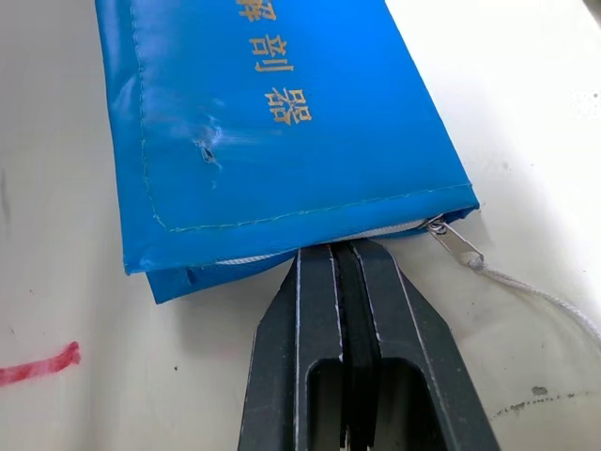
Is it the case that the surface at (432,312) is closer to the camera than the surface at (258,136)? Yep.
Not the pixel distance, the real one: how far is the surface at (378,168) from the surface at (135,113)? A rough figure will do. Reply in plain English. The distance is about 6 cm.
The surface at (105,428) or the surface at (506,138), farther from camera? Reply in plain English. I think the surface at (506,138).
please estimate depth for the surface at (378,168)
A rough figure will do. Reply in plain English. Close to 10 cm.
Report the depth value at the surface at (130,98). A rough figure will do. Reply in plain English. It's roughly 10 cm from the lens.
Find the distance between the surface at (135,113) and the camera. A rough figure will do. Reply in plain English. About 9 cm from the camera.
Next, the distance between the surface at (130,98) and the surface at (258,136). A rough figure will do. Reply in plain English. Straight line: 4 cm.
